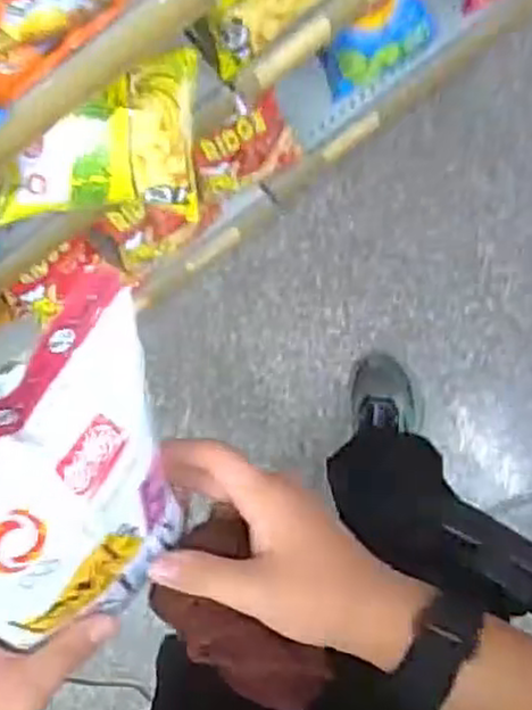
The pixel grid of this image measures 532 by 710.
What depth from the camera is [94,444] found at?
1.118 ft

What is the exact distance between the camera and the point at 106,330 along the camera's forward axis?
353 mm

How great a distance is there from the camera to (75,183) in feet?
2.45

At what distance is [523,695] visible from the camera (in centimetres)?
40.0

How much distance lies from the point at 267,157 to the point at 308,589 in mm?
796

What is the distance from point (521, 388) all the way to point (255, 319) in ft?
1.39

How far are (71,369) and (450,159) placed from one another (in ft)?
3.59

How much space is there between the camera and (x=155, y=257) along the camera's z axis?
3.733 feet

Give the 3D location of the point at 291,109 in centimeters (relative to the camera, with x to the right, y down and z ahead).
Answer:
(3.3, -34.8, 116.6)

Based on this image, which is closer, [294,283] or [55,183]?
[55,183]

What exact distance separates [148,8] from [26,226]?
1.228 feet

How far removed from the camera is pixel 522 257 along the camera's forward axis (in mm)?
1325

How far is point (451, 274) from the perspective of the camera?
4.360 feet

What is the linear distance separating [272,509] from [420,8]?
886mm

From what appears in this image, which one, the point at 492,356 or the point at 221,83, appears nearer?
the point at 221,83

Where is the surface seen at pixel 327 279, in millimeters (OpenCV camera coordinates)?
(94, -122, 1328)

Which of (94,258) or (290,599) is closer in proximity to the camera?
(290,599)

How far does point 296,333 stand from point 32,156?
2.229ft

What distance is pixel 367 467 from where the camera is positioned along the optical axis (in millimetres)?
1186

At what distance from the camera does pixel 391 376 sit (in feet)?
4.34

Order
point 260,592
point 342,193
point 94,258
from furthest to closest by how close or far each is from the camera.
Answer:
point 342,193
point 94,258
point 260,592

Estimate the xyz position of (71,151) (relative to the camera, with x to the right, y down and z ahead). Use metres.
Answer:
(-0.181, -0.187, 0.729)

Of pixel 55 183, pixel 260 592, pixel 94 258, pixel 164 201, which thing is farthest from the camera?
pixel 94 258
